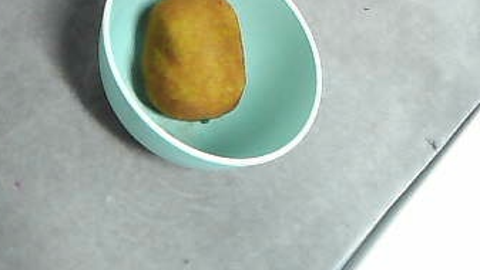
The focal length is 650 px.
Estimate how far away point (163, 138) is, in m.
0.304
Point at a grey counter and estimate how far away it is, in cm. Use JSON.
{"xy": [37, 228], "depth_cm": 30.7}
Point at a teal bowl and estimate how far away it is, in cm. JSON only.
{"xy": [299, 120], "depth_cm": 33.8}
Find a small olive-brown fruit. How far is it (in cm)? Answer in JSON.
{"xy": [194, 54], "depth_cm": 32.4}
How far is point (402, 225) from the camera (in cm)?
40.8
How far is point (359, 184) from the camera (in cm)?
40.4
